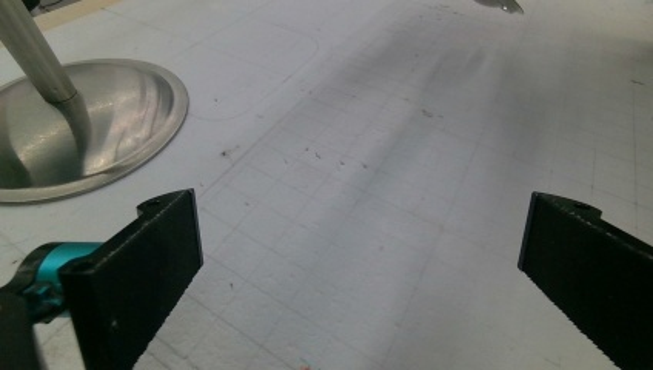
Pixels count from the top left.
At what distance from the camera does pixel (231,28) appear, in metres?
0.335
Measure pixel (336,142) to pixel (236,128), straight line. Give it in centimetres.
7.0
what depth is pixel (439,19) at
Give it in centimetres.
35.8
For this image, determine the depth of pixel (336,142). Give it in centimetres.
22.6
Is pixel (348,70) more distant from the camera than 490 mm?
No.
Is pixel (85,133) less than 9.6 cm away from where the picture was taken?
No.
